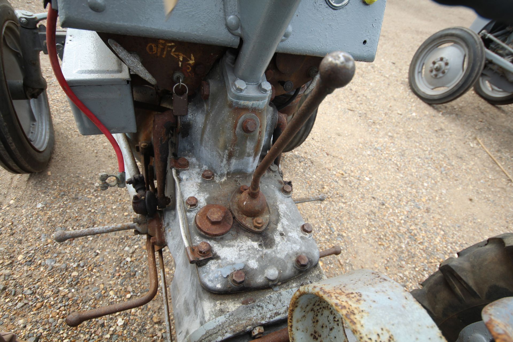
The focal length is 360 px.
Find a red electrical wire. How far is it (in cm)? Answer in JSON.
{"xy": [69, 90], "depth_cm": 73.7}
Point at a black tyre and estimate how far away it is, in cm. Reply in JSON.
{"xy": [447, 65], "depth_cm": 241.7}
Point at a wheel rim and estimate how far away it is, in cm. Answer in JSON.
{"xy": [442, 65], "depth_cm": 244.7}
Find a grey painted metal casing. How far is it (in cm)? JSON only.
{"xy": [98, 83], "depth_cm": 75.7}
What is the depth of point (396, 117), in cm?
237.1
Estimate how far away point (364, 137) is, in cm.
212.1
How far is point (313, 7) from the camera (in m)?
0.76
